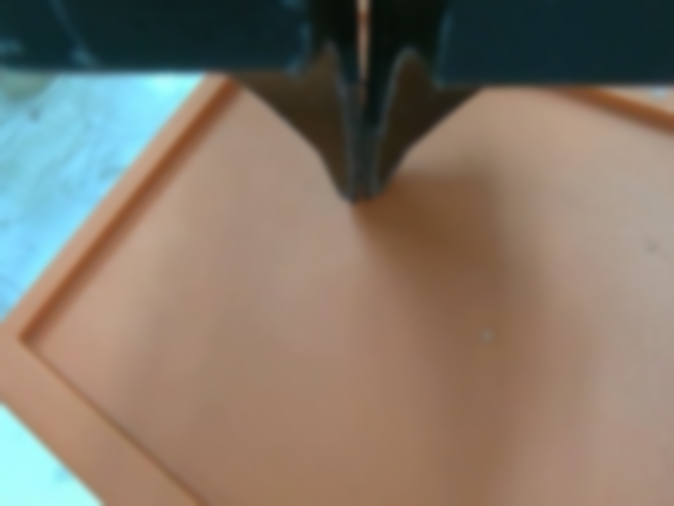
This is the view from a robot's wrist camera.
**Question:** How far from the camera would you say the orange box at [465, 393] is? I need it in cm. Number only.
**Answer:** 12.1

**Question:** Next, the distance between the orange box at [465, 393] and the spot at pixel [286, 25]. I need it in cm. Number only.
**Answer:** 10.3

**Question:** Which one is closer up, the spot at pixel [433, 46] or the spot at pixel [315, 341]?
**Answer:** spot at pixel [433, 46]

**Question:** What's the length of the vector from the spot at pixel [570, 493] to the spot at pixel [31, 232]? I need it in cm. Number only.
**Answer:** 36.3

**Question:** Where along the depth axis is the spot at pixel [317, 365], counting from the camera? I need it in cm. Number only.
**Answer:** 13.2

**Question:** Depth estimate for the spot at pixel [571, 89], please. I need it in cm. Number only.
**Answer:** 14.5

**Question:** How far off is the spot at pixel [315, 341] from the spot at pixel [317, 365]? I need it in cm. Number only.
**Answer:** 0.6

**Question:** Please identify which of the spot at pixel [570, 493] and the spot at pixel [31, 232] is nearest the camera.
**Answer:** spot at pixel [570, 493]

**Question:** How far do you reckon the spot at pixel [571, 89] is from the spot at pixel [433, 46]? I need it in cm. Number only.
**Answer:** 12.4

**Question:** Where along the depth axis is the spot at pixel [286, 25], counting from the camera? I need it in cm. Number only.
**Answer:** 3.2

